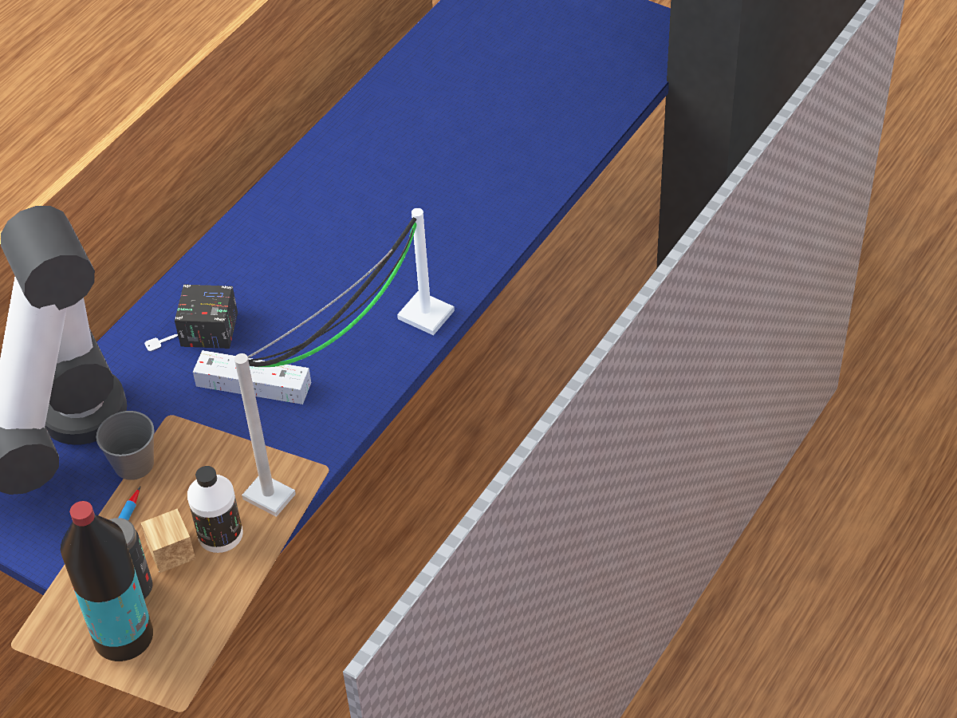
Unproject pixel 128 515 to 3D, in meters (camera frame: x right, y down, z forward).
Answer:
(-0.537, 0.241, 2.833)

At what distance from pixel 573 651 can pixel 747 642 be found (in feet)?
2.248

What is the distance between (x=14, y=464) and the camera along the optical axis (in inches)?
108.66

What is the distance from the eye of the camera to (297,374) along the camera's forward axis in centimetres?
297.2

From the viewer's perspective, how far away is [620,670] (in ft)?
11.313

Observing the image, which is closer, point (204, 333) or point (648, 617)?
point (204, 333)

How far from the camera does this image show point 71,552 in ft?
8.195

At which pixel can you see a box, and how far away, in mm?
(264,380), 2967 mm

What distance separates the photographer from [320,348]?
2805mm

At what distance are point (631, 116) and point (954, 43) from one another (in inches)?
70.70

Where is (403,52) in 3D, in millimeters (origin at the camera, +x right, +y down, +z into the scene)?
(-145, -589, 3546)

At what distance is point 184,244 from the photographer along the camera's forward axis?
11.587 ft

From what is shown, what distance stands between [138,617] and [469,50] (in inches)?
55.28

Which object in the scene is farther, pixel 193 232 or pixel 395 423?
pixel 395 423

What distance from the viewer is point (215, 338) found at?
304.8 centimetres

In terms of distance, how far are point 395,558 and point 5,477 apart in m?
1.233

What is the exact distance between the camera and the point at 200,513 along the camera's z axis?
272.3 centimetres

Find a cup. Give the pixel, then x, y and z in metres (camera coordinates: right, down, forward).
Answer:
[127, 443], at (-0.555, 0.134, 2.919)

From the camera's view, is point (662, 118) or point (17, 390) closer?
point (17, 390)
